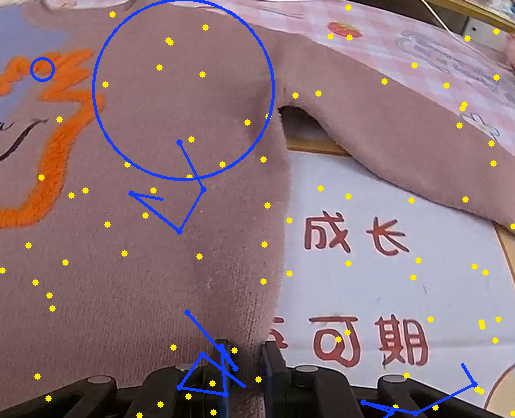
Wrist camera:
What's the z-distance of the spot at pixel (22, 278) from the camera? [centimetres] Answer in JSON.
{"answer_cm": 16.8}
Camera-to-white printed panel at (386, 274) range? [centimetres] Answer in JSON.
{"answer_cm": 20.6}
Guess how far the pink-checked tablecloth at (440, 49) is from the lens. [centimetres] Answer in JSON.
{"answer_cm": 42.8}
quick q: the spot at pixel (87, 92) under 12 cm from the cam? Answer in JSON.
{"answer": false}
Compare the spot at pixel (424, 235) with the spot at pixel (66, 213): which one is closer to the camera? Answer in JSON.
{"answer": "spot at pixel (66, 213)"}
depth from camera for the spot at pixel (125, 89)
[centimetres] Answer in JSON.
{"answer_cm": 26.5}
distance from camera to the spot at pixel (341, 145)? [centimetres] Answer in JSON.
{"answer_cm": 25.1}
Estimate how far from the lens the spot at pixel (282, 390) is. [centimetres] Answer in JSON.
{"answer_cm": 9.0}
